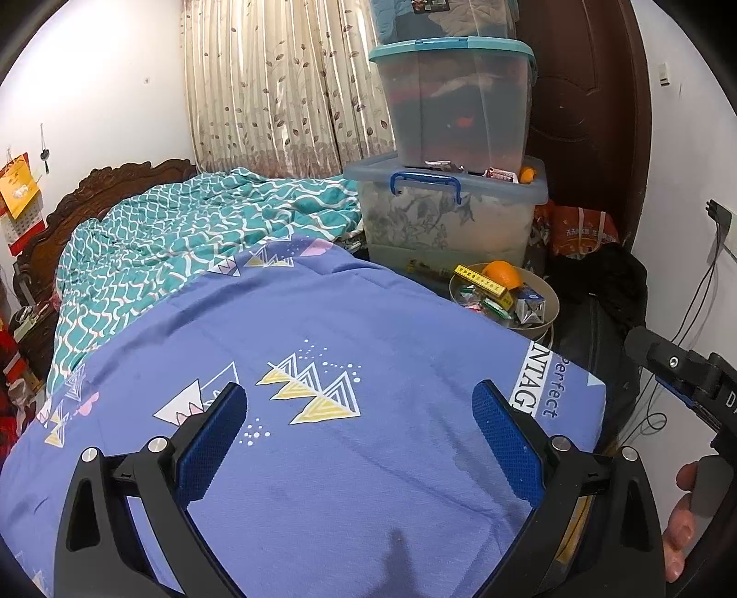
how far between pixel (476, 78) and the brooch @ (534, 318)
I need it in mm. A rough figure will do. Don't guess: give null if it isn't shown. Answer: null
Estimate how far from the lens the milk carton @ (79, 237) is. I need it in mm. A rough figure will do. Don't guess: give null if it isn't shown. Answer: null
Relative to the camera, is pixel (518, 322) nearer than pixel (447, 412)? Answer: No.
Could you estimate how far the storage tub @ (441, 229) is from the camera? I need it in mm. A rough figure will do. Don't guess: give null if it isn't shown. Answer: 570 millimeters.
Point to any bin, then give the depth in mm. Don't guess: give null if it isn't shown. Answer: (551, 303), 439 millimeters
Find a blue bedspread. Give the pixel, then the depth in mm. Don't guess: give null if it isn't shown. Answer: (349, 459), 248 millimeters
